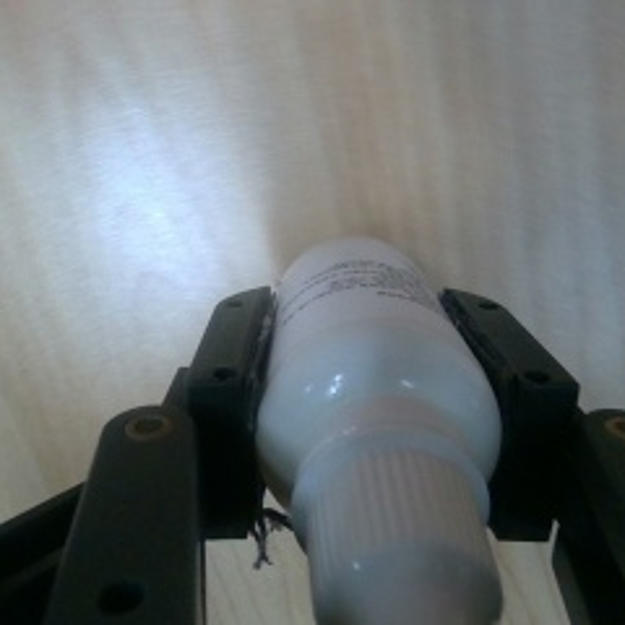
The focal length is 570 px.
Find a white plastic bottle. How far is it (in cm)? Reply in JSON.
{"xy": [378, 420], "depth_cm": 6.6}
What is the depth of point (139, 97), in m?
0.116
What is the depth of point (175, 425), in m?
0.072
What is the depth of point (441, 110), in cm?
11.4
